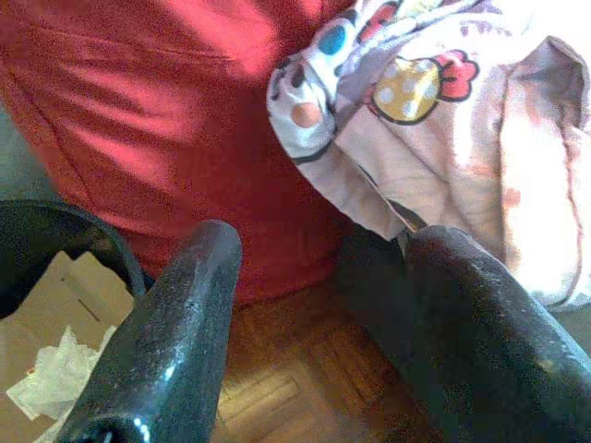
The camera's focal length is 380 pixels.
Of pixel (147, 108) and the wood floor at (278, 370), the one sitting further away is the wood floor at (278, 370).
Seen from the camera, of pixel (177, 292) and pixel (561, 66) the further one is pixel (561, 66).
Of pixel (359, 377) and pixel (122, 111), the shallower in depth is pixel (122, 111).
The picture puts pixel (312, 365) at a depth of 613 millimetres.
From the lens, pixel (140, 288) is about 372 millimetres away.
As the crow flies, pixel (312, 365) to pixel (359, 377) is 79 millimetres.
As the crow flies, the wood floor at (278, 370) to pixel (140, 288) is 319 millimetres.
